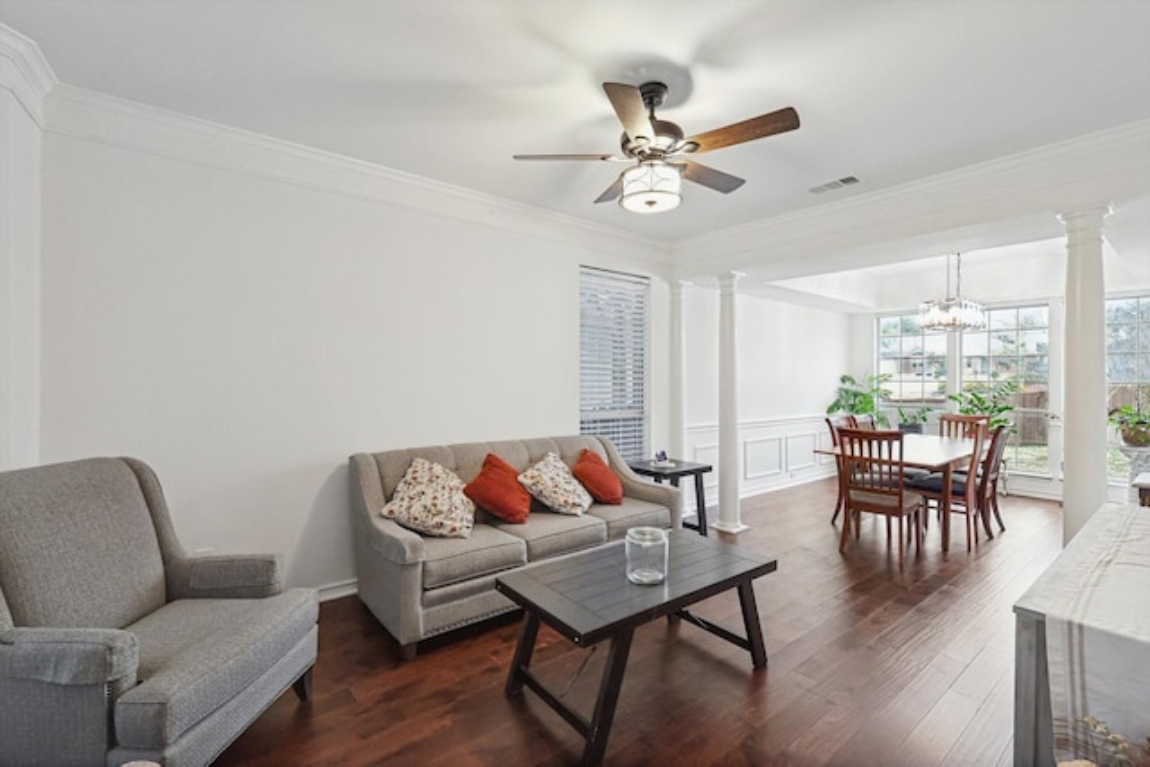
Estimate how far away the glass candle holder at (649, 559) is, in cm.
236.7
